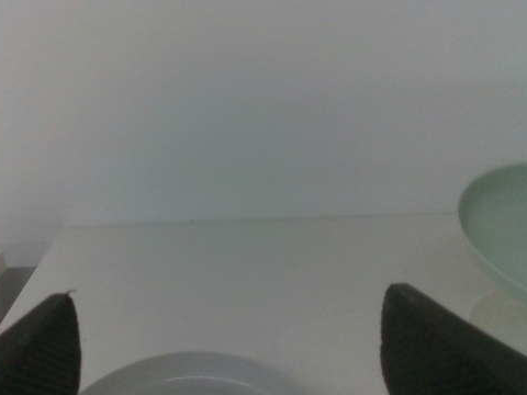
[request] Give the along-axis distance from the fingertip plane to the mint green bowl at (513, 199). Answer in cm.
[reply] Roughly 30.0 centimeters ahead of the tips.
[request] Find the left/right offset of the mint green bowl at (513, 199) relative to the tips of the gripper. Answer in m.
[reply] Looks like 0.257 meters right.
